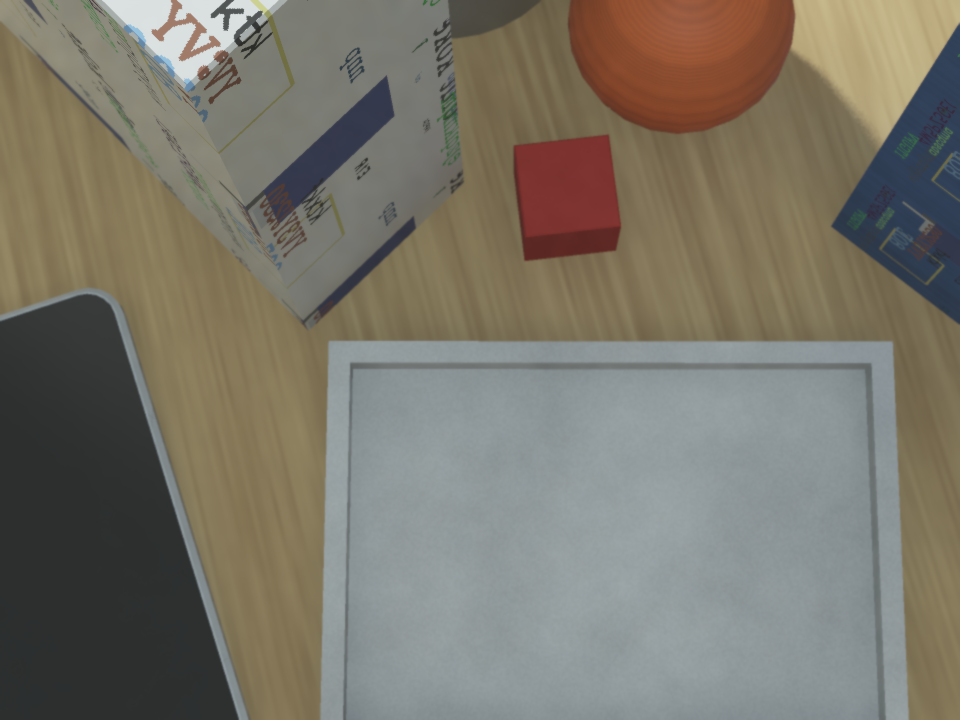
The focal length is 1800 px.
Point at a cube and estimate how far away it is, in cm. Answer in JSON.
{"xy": [566, 197], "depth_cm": 47.6}
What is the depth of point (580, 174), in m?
0.477
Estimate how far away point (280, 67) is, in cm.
33.4
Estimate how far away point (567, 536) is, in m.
0.480
